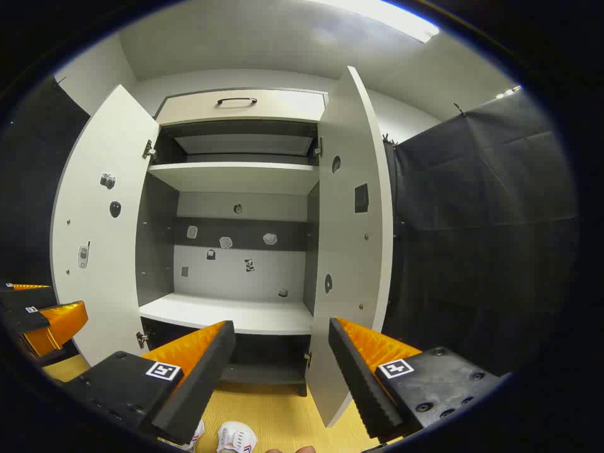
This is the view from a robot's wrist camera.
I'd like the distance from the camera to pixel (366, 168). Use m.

0.246 m

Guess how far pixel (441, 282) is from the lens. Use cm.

77.9 cm

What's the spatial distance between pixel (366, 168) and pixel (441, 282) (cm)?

89.0 cm

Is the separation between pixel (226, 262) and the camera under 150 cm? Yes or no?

yes

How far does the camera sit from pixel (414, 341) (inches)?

31.7 in

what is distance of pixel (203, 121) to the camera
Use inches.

17.4 in

